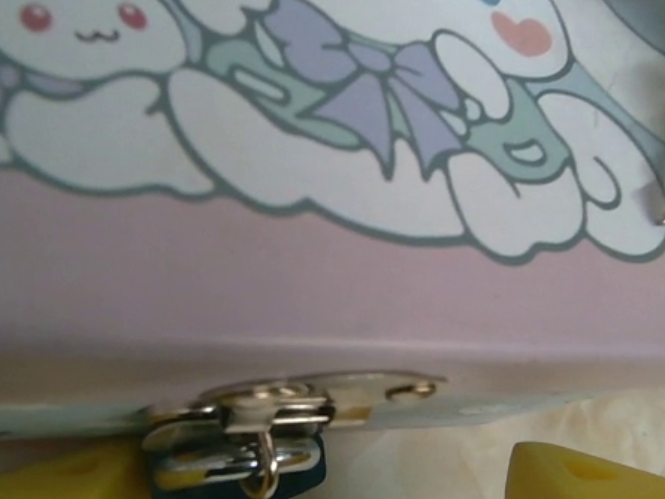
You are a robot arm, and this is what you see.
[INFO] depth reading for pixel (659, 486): 3in
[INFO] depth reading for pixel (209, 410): 3in
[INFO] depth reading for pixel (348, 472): 5in
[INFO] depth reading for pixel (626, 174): 3in
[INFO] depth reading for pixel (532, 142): 3in
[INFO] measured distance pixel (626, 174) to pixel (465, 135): 1in
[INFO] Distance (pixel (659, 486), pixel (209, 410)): 2in
